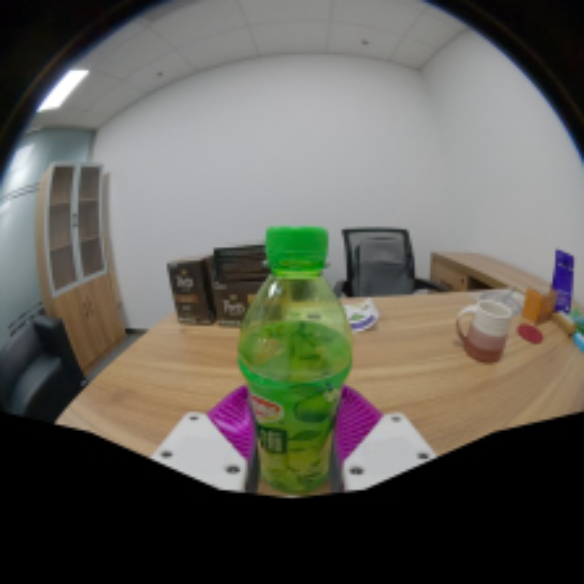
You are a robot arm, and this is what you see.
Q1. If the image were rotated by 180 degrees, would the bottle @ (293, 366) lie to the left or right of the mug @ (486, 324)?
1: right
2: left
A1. 1

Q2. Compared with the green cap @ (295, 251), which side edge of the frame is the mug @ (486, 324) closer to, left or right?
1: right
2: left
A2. 1

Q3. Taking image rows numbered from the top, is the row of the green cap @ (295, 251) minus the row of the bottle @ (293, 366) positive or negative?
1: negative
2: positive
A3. 1

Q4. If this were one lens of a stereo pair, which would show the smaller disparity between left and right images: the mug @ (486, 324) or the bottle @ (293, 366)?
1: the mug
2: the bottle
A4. 1

